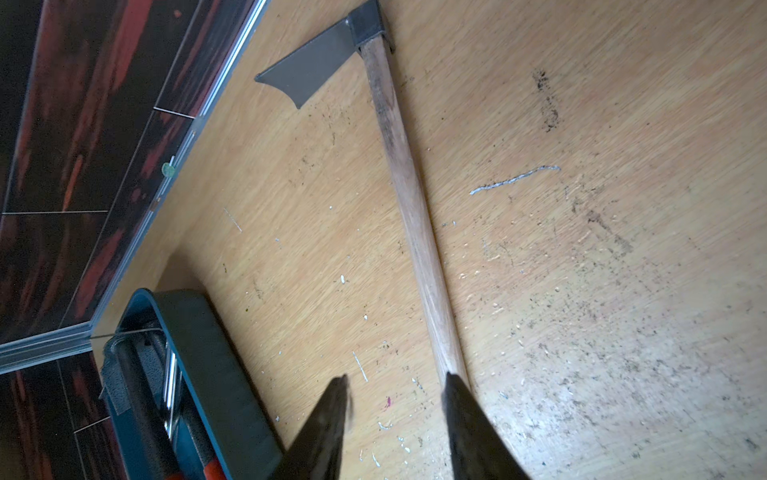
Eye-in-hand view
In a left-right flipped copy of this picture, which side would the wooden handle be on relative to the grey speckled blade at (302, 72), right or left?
left
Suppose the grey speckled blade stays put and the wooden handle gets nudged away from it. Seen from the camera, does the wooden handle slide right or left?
right
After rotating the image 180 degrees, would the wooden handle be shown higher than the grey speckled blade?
yes
